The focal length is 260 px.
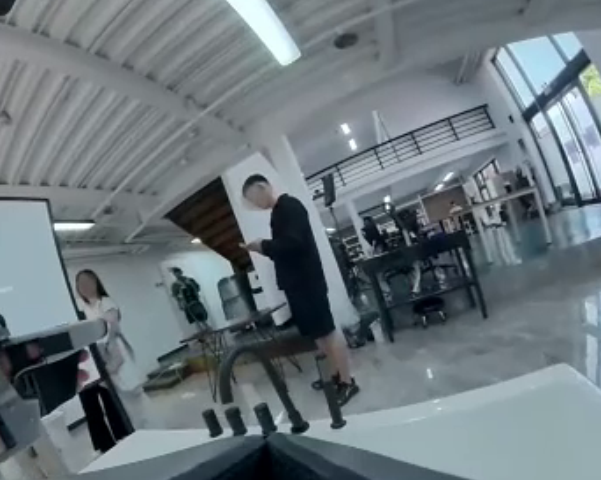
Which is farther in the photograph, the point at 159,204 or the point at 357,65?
the point at 159,204

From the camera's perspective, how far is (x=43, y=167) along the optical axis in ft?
6.747

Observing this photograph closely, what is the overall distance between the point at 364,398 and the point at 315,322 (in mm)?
669

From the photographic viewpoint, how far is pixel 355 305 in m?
3.164

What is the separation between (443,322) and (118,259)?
5.091 m

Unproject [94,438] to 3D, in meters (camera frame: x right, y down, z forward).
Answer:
(-1.916, 1.763, 1.558)

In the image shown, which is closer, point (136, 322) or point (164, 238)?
point (136, 322)

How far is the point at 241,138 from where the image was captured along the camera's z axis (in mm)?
3367

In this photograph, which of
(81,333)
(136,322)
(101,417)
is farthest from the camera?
(136,322)

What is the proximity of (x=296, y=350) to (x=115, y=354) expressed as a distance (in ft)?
7.122

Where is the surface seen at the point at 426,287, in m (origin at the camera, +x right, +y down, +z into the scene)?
(1.357, 0.463, 2.732)

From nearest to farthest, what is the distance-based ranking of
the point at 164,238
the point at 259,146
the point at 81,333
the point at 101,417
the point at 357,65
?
1. the point at 81,333
2. the point at 101,417
3. the point at 357,65
4. the point at 259,146
5. the point at 164,238

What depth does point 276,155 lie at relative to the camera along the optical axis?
3317mm

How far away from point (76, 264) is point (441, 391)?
5.218m

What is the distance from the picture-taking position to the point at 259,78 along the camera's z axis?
2.639 meters

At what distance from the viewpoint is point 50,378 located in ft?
0.601

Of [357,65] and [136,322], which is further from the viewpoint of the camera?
[136,322]

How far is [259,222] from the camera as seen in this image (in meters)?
3.670

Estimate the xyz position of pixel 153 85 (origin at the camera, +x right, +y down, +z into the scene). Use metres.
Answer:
(-1.194, -1.395, 2.022)

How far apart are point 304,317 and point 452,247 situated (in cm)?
160.2

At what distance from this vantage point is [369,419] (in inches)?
21.99

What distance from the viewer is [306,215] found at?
1843mm

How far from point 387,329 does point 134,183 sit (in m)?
3.702
